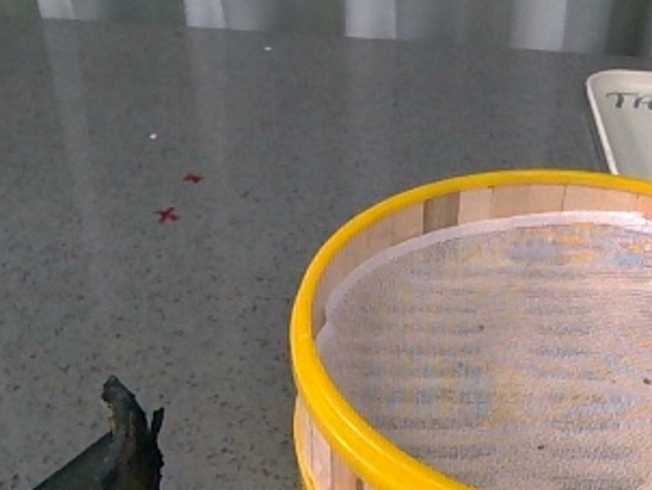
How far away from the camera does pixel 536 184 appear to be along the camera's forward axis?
15.59 inches

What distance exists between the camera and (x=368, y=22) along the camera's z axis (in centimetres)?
76.9

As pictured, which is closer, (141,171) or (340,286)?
(340,286)

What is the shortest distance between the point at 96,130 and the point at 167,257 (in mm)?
182

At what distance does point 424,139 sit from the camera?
1.926 feet

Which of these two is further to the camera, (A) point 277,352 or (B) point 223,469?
(A) point 277,352

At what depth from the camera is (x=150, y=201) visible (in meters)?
0.516

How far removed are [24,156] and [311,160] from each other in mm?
181

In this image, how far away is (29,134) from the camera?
23.62 inches

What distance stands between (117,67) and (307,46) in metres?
0.157

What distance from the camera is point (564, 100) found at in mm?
647

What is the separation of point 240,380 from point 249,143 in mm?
242

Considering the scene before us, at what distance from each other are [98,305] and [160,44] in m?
0.385

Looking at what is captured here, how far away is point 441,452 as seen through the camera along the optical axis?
0.302m

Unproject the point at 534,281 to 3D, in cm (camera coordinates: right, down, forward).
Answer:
(9.5, 1.7, 38.7)

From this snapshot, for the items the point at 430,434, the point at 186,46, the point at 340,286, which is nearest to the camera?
the point at 430,434

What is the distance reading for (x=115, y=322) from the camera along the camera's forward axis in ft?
1.360

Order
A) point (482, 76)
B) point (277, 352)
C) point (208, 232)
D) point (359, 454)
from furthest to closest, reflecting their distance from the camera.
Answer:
point (482, 76) > point (208, 232) > point (277, 352) > point (359, 454)

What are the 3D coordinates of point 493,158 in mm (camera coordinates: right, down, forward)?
(110, -57, 559)

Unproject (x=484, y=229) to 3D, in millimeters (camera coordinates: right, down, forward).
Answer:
(75, -7, 401)

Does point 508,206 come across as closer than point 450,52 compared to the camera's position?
Yes

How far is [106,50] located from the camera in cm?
74.5

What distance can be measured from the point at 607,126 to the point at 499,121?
80 millimetres
